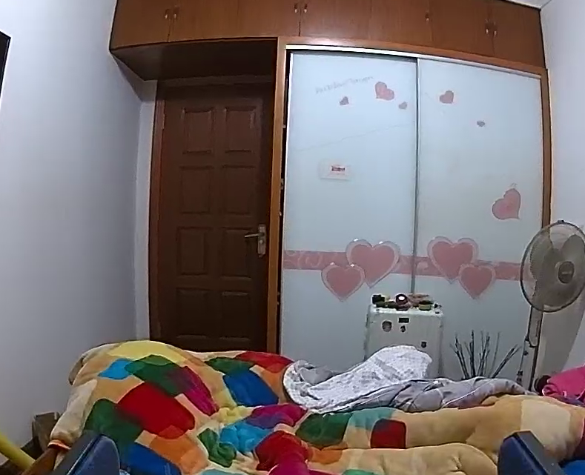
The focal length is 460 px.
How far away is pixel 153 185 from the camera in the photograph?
9.938ft

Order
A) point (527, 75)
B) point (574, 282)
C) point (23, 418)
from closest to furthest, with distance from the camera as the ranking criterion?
point (23, 418) < point (574, 282) < point (527, 75)

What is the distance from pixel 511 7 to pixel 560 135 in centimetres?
86.6

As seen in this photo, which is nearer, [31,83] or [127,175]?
[31,83]

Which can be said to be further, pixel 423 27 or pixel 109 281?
pixel 109 281

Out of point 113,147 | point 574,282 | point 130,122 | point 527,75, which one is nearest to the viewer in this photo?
point 574,282

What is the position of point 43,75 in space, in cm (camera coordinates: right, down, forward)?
(-110.2, -76.0, 173.6)

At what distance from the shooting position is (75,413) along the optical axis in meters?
0.93

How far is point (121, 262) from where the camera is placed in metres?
2.79

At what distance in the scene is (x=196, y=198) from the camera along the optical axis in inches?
119.42

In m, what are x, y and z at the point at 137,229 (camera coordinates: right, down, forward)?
(-1.064, -0.078, 3.027)

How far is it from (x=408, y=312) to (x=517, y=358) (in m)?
0.73

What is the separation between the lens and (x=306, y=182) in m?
2.41

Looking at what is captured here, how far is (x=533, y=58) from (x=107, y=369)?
2.68m

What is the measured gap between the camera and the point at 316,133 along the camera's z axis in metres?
2.40

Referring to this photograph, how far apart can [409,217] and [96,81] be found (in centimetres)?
187.6

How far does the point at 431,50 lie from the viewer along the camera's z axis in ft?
7.63

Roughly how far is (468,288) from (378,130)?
3.233ft

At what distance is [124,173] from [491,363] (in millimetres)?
2507

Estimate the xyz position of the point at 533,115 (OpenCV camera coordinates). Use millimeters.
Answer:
(1372, -752, 2325)

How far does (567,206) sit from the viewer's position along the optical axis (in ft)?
6.97

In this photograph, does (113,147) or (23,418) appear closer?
(23,418)

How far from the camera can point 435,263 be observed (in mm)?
2362
